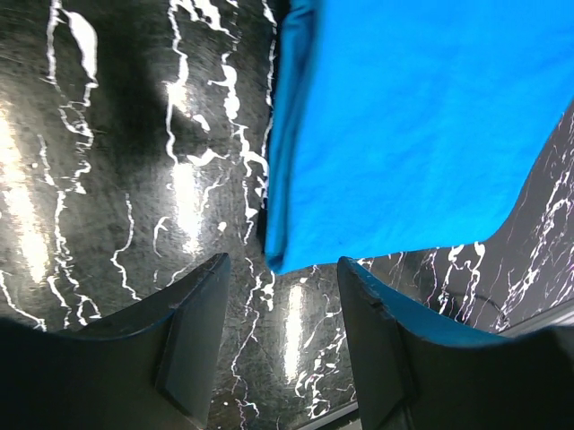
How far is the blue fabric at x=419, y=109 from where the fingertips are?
5.8 in
